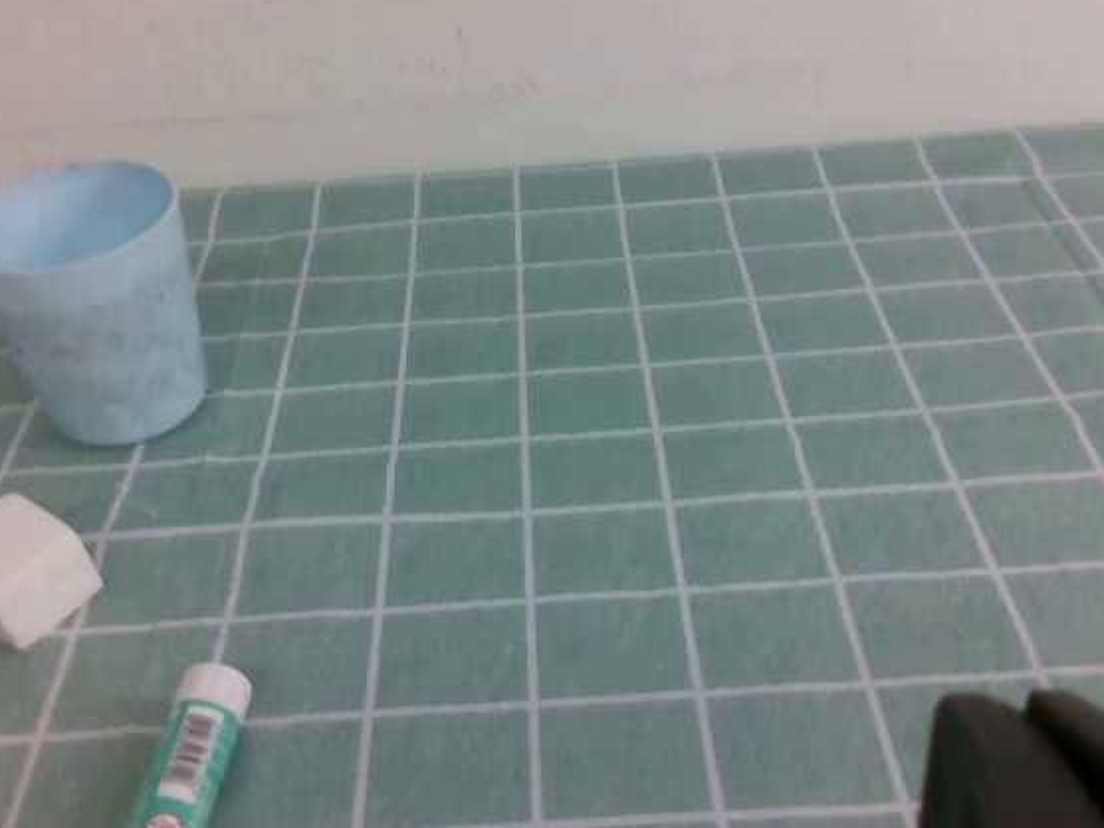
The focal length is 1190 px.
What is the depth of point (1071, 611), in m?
0.364
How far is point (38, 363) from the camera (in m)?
0.420
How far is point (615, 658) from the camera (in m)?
0.359
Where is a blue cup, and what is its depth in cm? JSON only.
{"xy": [88, 304], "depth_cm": 40.2}
